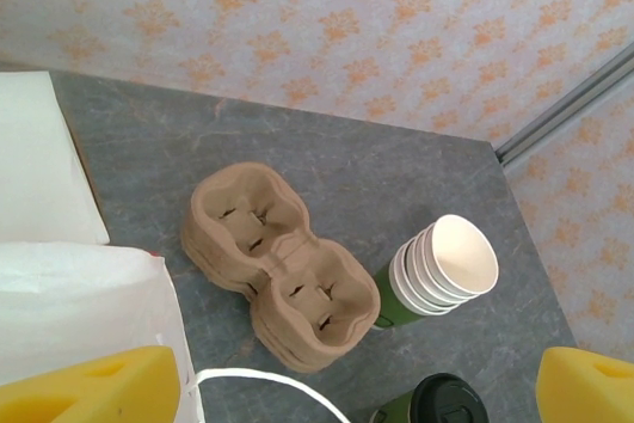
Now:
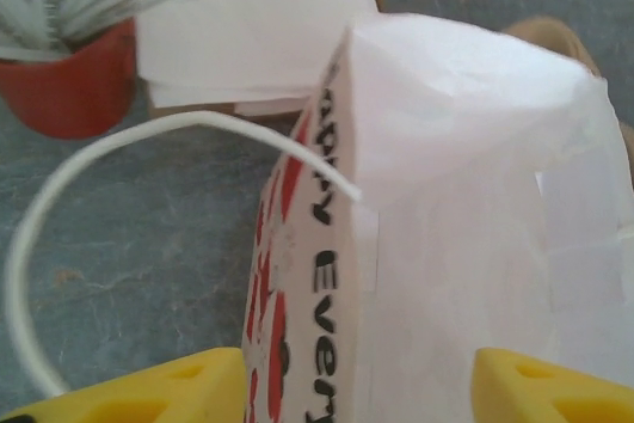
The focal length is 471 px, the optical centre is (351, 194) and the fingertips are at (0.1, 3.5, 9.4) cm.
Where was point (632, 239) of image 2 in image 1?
[192, 392]
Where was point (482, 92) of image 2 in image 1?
[67, 284]
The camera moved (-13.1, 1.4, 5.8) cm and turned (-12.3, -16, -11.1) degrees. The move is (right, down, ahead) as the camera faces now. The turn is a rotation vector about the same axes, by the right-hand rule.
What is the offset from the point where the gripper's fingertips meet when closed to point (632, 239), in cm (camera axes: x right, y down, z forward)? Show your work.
Match in image 1: (192, 392)
Lens distortion: small
Corrected for the turn = (192, 392) rotated by (12.3, 16, 11.1) degrees = (312, 256)
Shift in x = 312 - 632 = -320 px
Pixels from centre = 312 - 351 = -39 px
Depth = (focal length × move right - pixels from centre × move ahead) / shift = (471 × (-13.1) - (-39) × 5.8) / (-320) = (-6170.1 - (-226.2)) / (-320) = -5943.9 / (-320) = 18.6 cm
Right of the camera = (x - centre x) × depth / focal length = (632 - 351) × 18.6 / 471 = 11.1 cm
Down from the camera = (y - centre y) × depth / focal length = (239 - 194) × 18.6 / 471 = 1.8 cm
From the fingertips = (right, down, depth) - fingertips = (11.1, 1.8, 18.6) - (0.1, 3.5, 9.4) = (11.0, -1.7, 9.2) cm
Would closing now pinch that exact spot? no
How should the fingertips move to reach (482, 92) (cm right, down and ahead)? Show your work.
Match in image 1: (67, 284)
Lens distortion: small
Corrected for the turn = (67, 284) rotated by (12.3, 16, 11.1) degrees = (224, 140)
Shift in x = 224 - 482 = -258 px
Pixels from centre = 224 - 351 = -127 px
Depth = (focal length × move right - pixels from centre × move ahead) / shift = (471 × (-13.1) - (-127) × 5.8) / (-258) = (-6170.1 - (-736.6)) / (-258) = -5433.5 / (-258) = 21.1 cm
Right of the camera = (x - centre x) × depth / focal length = (482 - 351) × 21.1 / 471 = 5.9 cm
Down from the camera = (y - centre y) × depth / focal length = (92 - 194) × 21.1 / 471 = -4.6 cm
From the fingertips = (right, down, depth) - fingertips = (5.9, -4.6, 21.1) - (0.1, 3.5, 9.4) = (5.8, -8.1, 11.7) cm
Would closing now pinch that exact spot? no
